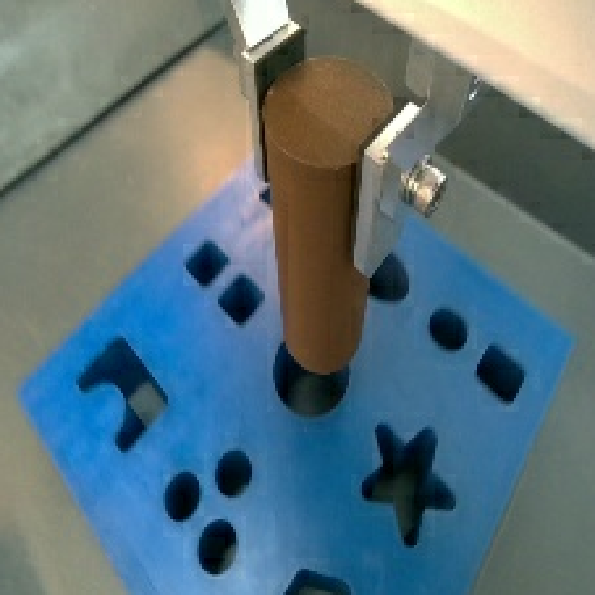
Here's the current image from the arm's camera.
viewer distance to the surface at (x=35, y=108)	373 mm
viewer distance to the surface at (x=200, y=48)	452 mm
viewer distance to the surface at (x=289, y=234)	135 mm
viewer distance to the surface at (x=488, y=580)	226 mm
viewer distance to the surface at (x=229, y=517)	198 mm
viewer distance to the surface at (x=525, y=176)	322 mm
